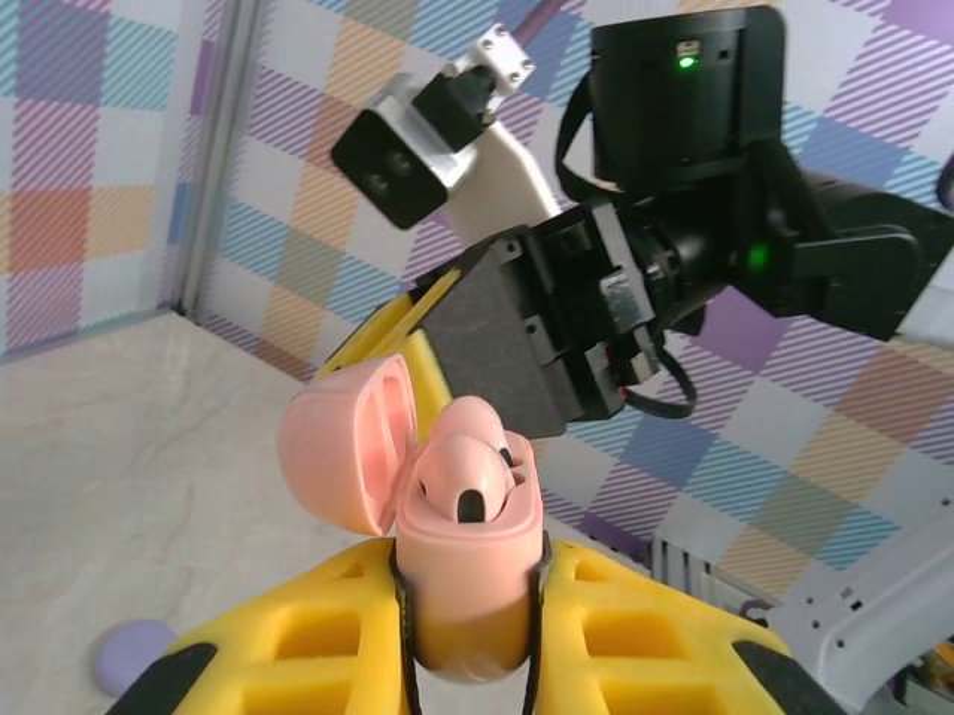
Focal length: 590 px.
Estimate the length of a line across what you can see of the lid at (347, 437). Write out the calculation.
Real size ≈ 2.6 cm
Edge pixels: (322, 520), (371, 361)
Apparent size = √((371 - 322)² + (520 - 361)²) = 166 px
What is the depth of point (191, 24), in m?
0.663
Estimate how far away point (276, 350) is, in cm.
86.0
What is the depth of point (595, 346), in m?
0.184
